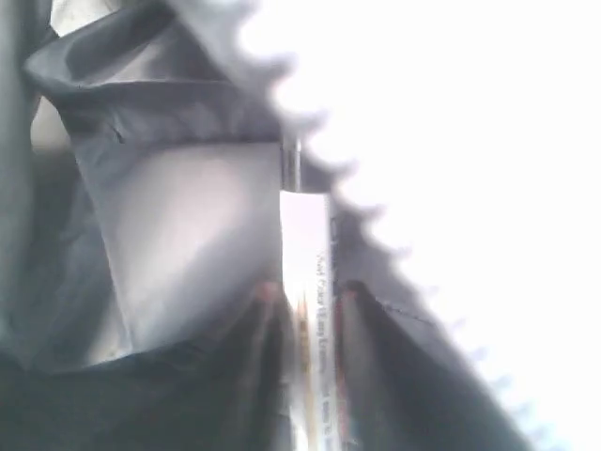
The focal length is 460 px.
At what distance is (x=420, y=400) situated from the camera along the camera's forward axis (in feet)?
0.219

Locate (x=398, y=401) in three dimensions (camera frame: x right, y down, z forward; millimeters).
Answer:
(14, 28, 67)

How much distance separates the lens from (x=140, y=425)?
63 mm

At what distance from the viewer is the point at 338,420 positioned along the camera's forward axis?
0.099 metres

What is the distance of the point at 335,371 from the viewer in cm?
10.0

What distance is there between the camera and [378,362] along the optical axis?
0.079m

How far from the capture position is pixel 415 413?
63mm

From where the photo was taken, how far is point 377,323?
9.3 cm

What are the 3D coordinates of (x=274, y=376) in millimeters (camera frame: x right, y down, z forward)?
(-5, 31, 85)

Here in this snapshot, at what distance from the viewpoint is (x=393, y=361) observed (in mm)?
79

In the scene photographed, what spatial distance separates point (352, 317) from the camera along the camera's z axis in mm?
96

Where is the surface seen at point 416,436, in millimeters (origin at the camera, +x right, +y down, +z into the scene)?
(14, 29, 58)
